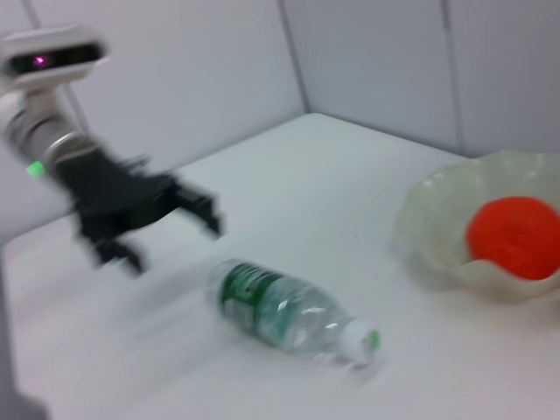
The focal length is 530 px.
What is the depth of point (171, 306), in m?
0.582
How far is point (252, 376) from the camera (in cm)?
45.9
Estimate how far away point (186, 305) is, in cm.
57.7
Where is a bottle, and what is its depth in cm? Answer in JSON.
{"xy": [278, 308], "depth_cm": 45.1}
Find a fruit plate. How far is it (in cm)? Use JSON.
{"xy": [440, 206], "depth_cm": 56.4}
